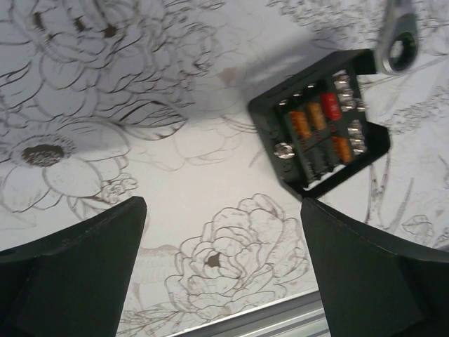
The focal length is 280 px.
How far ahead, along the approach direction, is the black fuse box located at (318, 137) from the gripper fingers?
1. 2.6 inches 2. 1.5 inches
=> 1.
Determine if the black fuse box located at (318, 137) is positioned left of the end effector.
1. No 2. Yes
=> 1.
